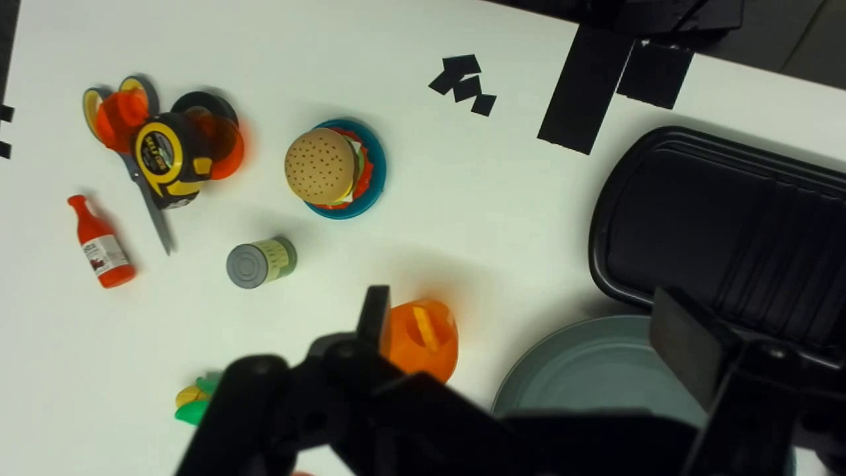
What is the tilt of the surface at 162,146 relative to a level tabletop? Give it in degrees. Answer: 8
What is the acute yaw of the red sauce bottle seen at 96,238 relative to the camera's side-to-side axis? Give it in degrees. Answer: 61
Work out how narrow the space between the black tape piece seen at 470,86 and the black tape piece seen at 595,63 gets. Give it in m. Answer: 0.065
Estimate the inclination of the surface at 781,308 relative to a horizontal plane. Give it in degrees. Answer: 2
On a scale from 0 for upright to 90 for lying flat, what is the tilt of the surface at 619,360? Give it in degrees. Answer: 85
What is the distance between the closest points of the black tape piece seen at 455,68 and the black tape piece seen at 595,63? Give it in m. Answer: 0.071
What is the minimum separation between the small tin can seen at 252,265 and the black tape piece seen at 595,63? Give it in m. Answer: 0.269
